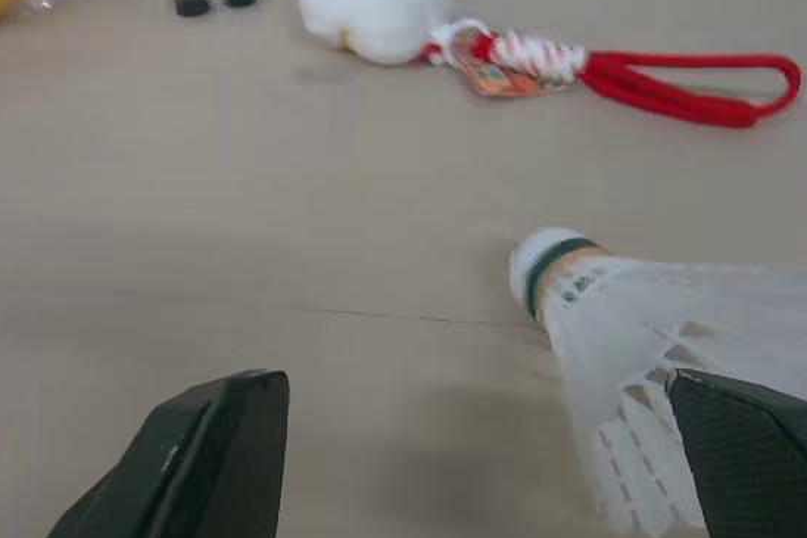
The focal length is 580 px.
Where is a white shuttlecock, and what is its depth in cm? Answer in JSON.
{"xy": [623, 322], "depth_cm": 13.2}
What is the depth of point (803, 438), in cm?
6.8
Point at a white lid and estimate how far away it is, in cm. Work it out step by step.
Location: (532, 248)
Endpoints: (511, 288), (562, 227)
Size in the image = √((562 − 511)² + (288 − 227)²) = 80 px
Physical size ≈ 2.3 cm
Distance from the camera = focal length × physical size / size in the image = 580 × 2.3 / 80 = 16.7 cm
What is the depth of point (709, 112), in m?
0.23
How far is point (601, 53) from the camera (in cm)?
25.5
